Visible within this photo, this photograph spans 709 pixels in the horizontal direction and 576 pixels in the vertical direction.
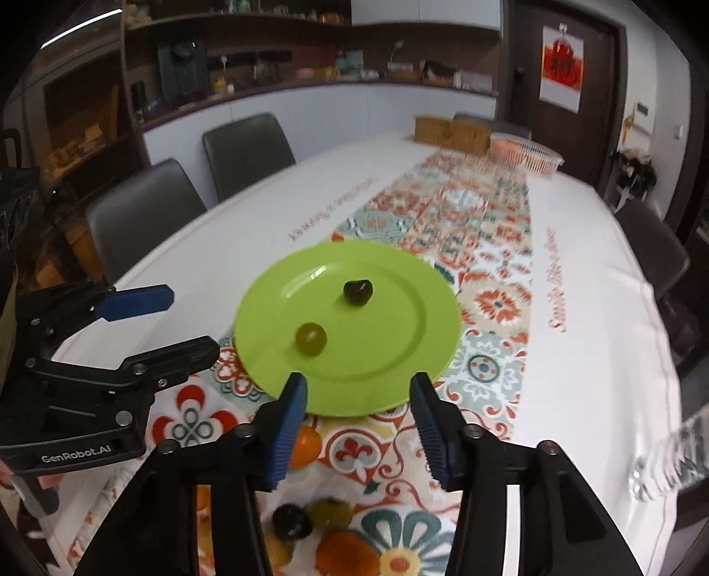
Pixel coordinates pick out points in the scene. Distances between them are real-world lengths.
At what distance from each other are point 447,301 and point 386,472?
0.170 metres

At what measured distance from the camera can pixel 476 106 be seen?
1.282m

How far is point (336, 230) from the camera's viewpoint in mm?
399

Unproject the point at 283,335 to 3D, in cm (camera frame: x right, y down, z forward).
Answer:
(-7.3, 2.9, 25.8)

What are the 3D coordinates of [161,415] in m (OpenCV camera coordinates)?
(-0.190, 0.106, 0.197)

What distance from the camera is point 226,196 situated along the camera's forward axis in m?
0.877

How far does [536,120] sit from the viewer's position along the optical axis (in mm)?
1402

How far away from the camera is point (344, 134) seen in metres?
1.473

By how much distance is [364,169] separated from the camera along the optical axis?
0.604 meters

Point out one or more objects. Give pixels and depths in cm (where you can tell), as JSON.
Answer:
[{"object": "green fruit", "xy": [330, 513], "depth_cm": 13.4}, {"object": "lime green plate", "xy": [399, 377], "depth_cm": 21.2}, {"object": "orange", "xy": [348, 554]}, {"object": "dark round fruit", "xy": [358, 291], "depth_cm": 27.0}]

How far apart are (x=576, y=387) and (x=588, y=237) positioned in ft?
1.313

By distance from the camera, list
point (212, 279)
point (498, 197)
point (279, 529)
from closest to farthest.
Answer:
point (279, 529), point (212, 279), point (498, 197)

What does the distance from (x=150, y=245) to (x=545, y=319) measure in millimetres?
947

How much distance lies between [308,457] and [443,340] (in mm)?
148

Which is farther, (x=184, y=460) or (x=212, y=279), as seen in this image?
(x=212, y=279)

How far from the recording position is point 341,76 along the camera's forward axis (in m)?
1.586

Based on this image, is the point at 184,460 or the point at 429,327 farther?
the point at 429,327

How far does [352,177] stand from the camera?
1.849ft
